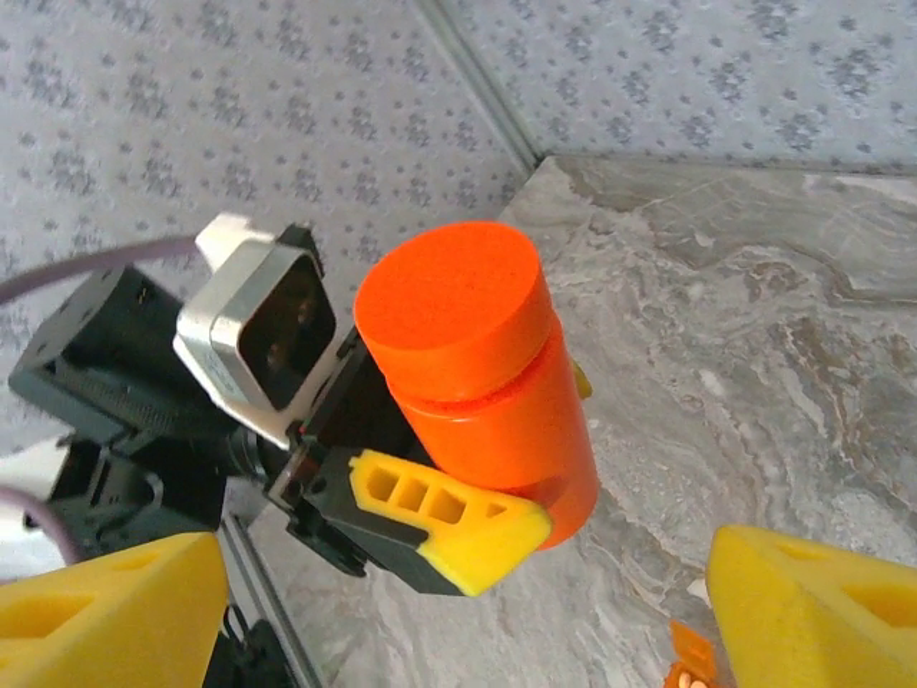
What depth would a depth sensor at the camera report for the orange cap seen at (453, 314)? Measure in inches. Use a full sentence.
In this image, the depth of the orange cap seen at (453, 314) is roughly 5 inches.

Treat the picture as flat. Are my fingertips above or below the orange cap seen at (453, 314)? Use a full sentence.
The fingertips appear below the orange cap seen at (453, 314) in the picture.

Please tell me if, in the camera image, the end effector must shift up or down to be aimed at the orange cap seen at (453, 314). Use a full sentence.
For the fingers to point right at the orange cap seen at (453, 314), the wrist-cam view says move up.

